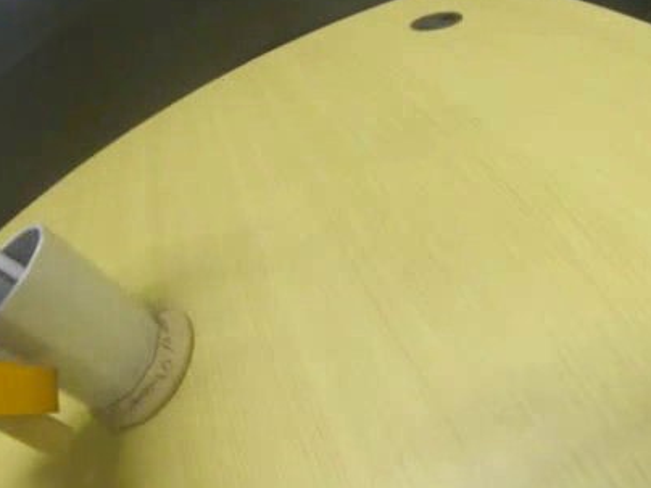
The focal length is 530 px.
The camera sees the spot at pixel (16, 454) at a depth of 30 cm.
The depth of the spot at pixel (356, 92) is 44 cm.
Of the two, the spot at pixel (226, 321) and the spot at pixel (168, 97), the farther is the spot at pixel (168, 97).
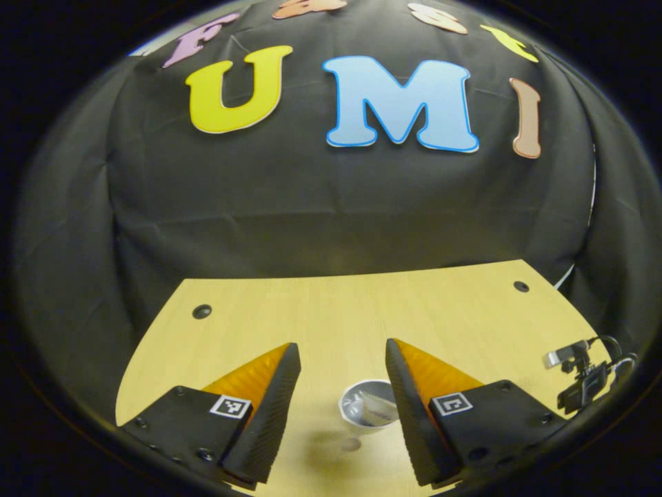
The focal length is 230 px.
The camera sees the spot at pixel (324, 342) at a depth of 40 cm.
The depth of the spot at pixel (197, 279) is 61 cm.
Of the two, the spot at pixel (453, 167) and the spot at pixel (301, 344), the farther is the spot at pixel (453, 167).
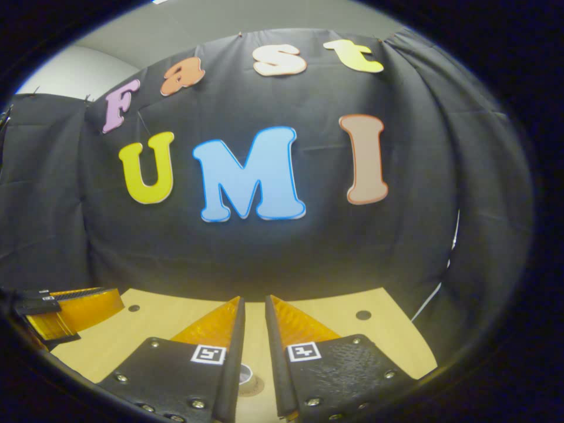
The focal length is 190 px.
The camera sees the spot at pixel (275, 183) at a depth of 52 cm.
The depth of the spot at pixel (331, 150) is 51 cm.
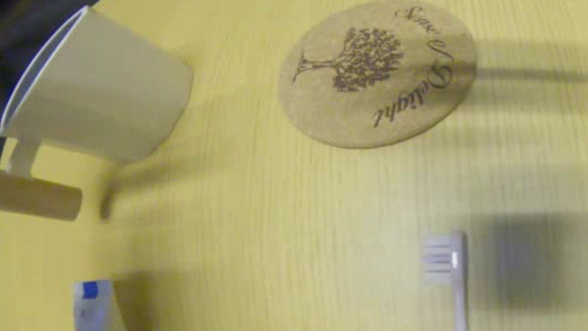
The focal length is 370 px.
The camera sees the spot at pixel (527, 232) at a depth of 11 cm.
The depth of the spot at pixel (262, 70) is 20 cm.
